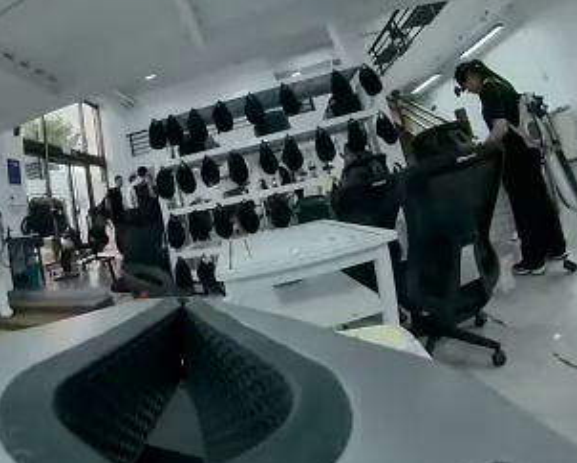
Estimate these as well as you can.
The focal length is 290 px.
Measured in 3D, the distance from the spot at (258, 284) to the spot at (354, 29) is 2.81m.
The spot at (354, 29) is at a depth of 2.59m.
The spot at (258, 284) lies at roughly 0.95m from the camera.
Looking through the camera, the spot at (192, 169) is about 2.22m away.
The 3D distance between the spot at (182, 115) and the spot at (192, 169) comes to 0.47m.
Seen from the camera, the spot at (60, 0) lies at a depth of 1.30m.
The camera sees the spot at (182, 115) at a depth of 2.14m.
